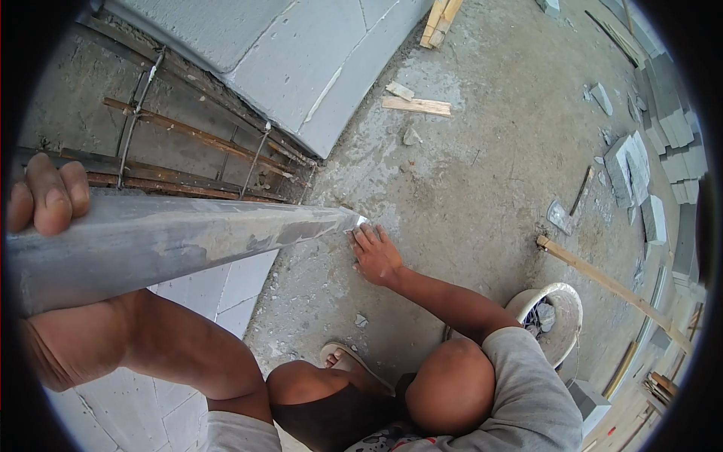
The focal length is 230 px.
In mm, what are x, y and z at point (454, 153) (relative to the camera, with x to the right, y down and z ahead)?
(243, -200, 539)

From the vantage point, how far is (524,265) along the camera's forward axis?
0.513 metres

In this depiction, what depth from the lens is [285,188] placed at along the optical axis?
24.28 inches

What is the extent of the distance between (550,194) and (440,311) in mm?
477

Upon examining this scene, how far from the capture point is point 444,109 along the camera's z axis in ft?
1.733

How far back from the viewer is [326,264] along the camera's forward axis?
60.6 cm

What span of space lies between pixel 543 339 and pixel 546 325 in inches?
1.71

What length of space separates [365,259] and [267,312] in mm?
375

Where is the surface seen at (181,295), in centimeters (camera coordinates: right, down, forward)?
(-29.9, 10.9, 29.0)

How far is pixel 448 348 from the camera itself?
0.816ft

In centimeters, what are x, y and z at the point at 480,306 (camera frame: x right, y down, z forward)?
(18.8, 11.8, 31.2)

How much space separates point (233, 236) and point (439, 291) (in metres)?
0.354

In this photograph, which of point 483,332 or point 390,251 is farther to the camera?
point 390,251

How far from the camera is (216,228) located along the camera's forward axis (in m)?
0.117

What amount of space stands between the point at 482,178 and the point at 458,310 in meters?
0.357

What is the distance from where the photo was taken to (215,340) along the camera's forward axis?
161 mm

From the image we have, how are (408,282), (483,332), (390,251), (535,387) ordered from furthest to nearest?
(390,251) > (408,282) > (483,332) > (535,387)

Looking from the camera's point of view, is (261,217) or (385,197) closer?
(261,217)

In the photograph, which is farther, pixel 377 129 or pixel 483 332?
pixel 377 129

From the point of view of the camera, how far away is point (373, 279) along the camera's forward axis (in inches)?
19.93

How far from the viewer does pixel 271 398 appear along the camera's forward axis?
0.781 ft

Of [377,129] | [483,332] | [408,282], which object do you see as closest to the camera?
[483,332]

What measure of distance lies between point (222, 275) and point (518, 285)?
2.390ft
